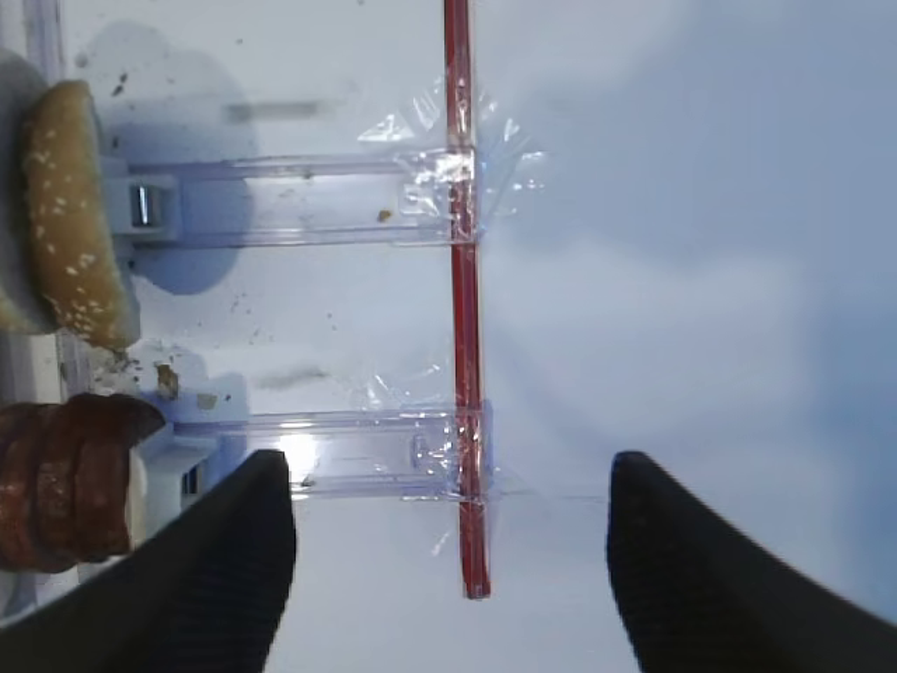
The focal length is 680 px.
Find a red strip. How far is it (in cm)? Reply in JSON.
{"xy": [463, 279], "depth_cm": 28.4}
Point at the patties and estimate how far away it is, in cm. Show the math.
Position in the image: (62, 477)
Endpoints: (82, 394), (82, 562)
Apparent size = 562 - 394 = 168 px
Actual size ≈ 6.0 cm
Distance from the camera = focal length · actual size / apparent size = 680 · 6.0 / 168 = 24.3 cm
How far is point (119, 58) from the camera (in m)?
0.28
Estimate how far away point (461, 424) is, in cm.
29.0
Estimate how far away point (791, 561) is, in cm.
29.4
